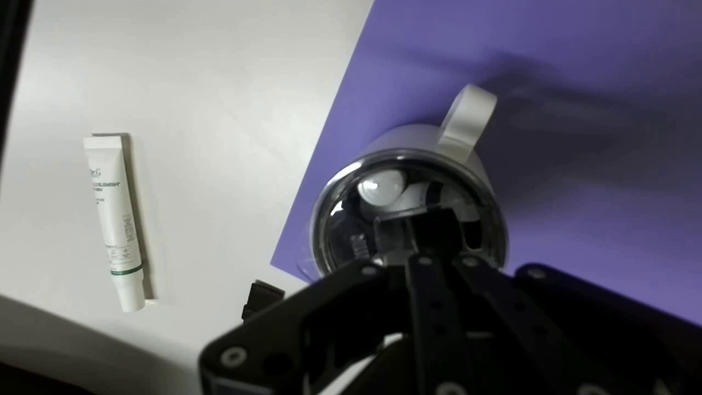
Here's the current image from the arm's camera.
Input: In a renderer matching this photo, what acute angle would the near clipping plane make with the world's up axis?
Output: Approximately 69 degrees
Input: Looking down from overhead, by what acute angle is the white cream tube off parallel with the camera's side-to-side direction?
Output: Approximately 85 degrees
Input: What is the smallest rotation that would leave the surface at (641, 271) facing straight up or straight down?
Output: Approximately 0 degrees
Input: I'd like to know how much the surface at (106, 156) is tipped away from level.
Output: Approximately 19 degrees
